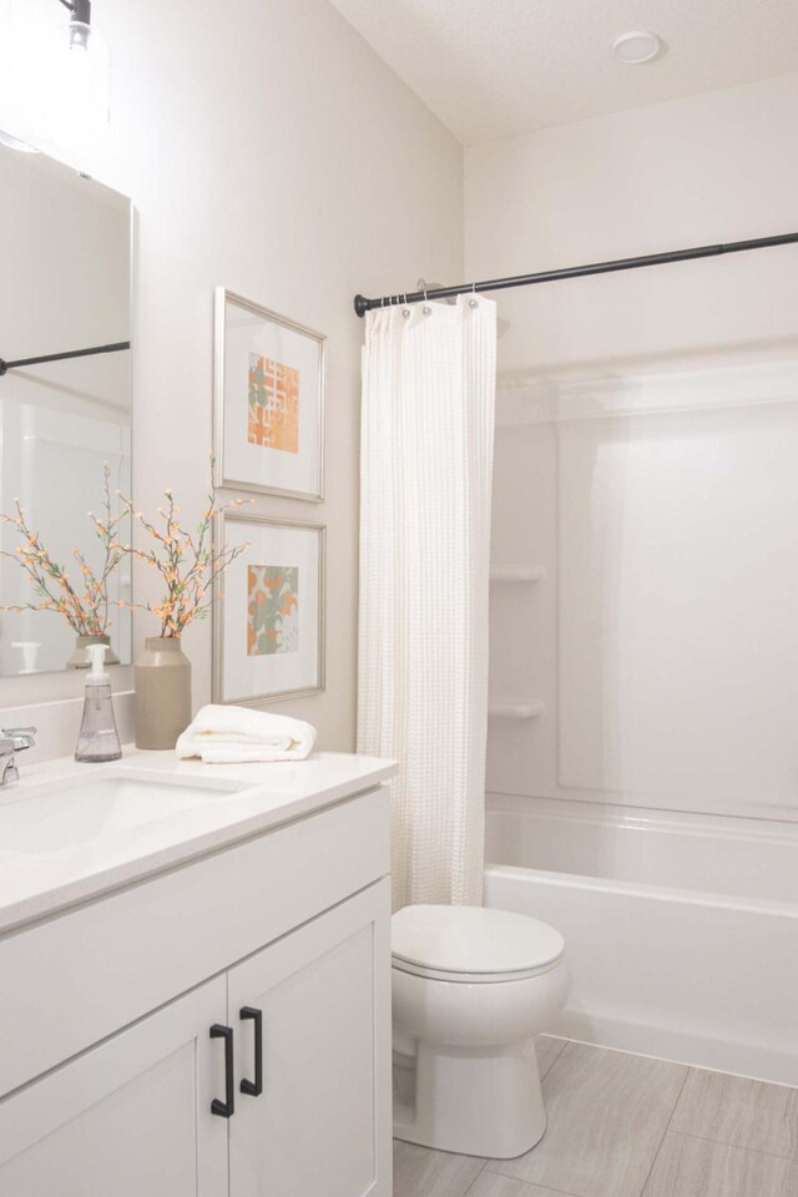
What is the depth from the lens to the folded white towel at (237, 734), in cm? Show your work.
Edges: (179, 736), (316, 735)
Physical span across the view ≈ 23.8 cm
Span in pixels = sqrt((316 - 179)^2 + (736 - 735)^2) = 137 px
Focal length ≈ 930 px
Distance from the camera = focal length * physical span / span in pixels = 930 * 23.8 / 137 = 161.6 cm
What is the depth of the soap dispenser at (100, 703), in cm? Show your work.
Edges: (99, 643), (99, 763)
Physical span across the view ≈ 19.8 cm
Span in pixels = 763 - 643 = 120 px
Distance from the camera = focal length * physical span / span in pixels = 930 * 19.8 / 120 = 153.4 cm
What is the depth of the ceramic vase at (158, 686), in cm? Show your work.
Edges: (163, 636), (162, 750)
Physical span across the view ≈ 20.6 cm
Span in pixels = sqrt((163 - 162)^2 + (750 - 636)^2) = 114 px
Distance from the camera = focal length * physical span / span in pixels = 930 * 20.6 / 114 = 168.1 cm
